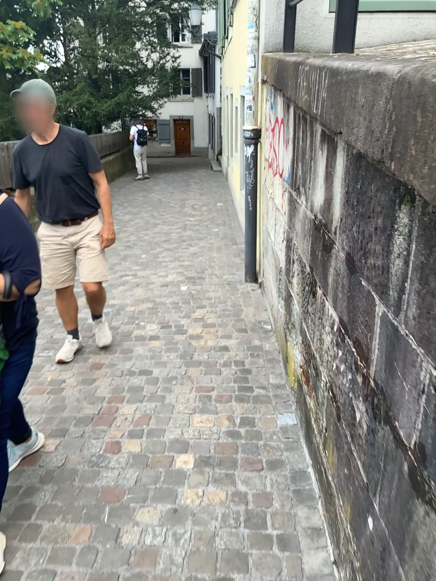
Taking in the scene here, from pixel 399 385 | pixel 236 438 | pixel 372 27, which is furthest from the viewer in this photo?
pixel 372 27

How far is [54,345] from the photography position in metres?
3.44

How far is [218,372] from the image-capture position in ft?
9.56

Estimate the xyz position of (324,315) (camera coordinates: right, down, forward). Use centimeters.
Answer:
(37, 11, 167)

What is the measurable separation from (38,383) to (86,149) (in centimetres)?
139

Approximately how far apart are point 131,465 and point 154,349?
1.19 metres

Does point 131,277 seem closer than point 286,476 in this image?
No

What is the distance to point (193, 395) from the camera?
268 centimetres

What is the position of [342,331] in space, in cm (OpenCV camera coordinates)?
(37, 14, 144)

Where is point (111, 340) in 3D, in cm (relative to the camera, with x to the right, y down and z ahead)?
(-74, 39, 341)

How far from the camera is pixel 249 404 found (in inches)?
101

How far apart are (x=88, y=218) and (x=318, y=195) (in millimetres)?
1545

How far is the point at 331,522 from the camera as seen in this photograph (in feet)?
5.12

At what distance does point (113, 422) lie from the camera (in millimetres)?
2438

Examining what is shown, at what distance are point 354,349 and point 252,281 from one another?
3.29m

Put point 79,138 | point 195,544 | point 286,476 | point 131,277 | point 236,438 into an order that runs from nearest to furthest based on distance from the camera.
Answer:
point 195,544
point 286,476
point 236,438
point 79,138
point 131,277

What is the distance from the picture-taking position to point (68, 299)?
2.99 metres

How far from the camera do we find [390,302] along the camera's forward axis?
104cm

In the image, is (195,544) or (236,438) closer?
(195,544)

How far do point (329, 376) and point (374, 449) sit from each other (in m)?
0.49

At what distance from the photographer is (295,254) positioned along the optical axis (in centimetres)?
238

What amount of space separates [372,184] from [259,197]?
10.5 ft

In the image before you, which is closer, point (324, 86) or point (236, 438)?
point (324, 86)
